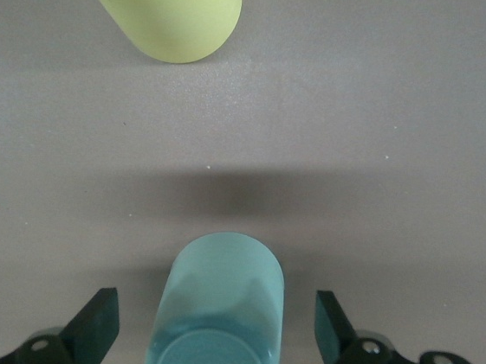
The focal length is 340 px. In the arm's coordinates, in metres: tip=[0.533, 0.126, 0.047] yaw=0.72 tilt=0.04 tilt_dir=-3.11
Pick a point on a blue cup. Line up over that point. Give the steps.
Blue cup: pixel (217, 328)
Spot straight below the gripper: (220, 298)
Gap right in the picture ≈ 0.002 m
Gap up in the picture ≈ 0.005 m (measured parallel to the ground, though from here the point appears below the landing spot)
Picture right, in the arm's axes = (cos(yaw), sin(yaw)) = (cos(0.72), sin(0.72)) = (0.752, 0.659)
Picture up, in the arm's axes = (-sin(yaw), cos(yaw)) = (-0.659, 0.752)
Move = gap right · picture right + gap up · picture up = 0.002 · (0.752, 0.659) + 0.005 · (-0.659, 0.752) = (-0.002, 0.005) m
Target = tip + move = (0.533, 0.126) + (-0.002, 0.005) = (0.531, 0.131) m
Length of the move = √((-0.002)² + 0.005²) = 0.005 m
Lined up already (within 0.02 m)? 0.005 < 0.02, so yes
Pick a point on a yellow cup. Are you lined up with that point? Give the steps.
Yellow cup: pixel (177, 13)
Spot straight below the gripper: (220, 298)
Gap right in the picture ≈ -0.016 m
Gap up in the picture ≈ 0.131 m
Picture right, in the arm's axes = (cos(yaw), sin(yaw)) = (cos(0.72), sin(0.72)) = (0.752, 0.659)
Picture up, in the arm's axes = (-sin(yaw), cos(yaw)) = (-0.659, 0.752)
Move = gap right · picture right + gap up · picture up = -0.016 · (0.752, 0.659) + 0.131 · (-0.659, 0.752) = (-0.098, 0.088) m
Target = tip + move = (0.533, 0.126) + (-0.098, 0.088) = (0.435, 0.214) m
Length of the move = √((-0.098)² + 0.088²) = 0.132 m
Lined up (within 0.02 m)? 0.132 ≥ 0.02, so no
